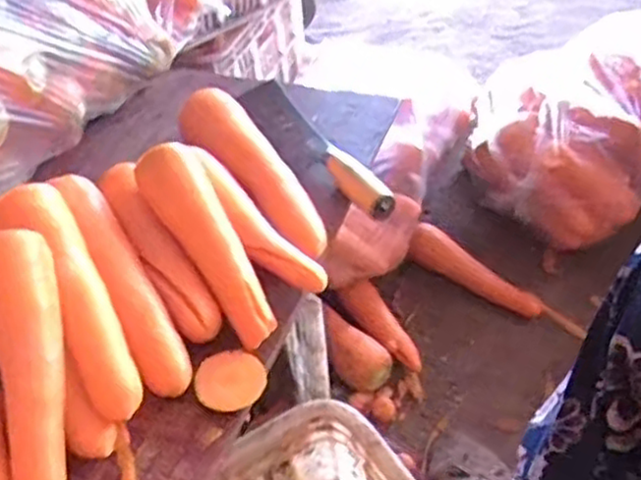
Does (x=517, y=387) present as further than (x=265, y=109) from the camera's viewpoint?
Yes

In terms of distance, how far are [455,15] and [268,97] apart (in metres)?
0.921

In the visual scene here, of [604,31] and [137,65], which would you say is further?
[604,31]

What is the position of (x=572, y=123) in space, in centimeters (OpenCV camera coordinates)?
(33.5, -15.6, 97.9)

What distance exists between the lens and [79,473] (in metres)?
0.502

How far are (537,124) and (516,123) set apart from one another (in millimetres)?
30

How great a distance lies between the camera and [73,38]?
2.224ft

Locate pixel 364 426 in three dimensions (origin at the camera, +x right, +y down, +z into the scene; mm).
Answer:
(34, 144, 561)

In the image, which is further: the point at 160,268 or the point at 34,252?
the point at 160,268

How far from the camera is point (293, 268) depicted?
592 millimetres

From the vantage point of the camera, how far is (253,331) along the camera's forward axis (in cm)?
55.7

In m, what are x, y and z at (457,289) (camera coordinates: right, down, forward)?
(0.193, 0.069, 1.028)

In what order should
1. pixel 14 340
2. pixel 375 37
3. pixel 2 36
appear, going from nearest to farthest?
1. pixel 14 340
2. pixel 2 36
3. pixel 375 37

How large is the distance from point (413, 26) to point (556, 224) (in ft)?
2.250

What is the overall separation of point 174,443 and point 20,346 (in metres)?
0.127

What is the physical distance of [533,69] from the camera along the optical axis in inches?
40.11

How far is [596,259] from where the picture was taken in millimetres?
1050

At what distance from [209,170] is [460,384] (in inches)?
18.80

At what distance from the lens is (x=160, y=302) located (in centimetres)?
56.9

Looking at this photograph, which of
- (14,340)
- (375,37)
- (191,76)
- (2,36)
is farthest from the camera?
(375,37)

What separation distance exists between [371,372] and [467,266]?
230 mm

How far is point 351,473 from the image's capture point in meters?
0.633

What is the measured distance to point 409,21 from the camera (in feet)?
5.120
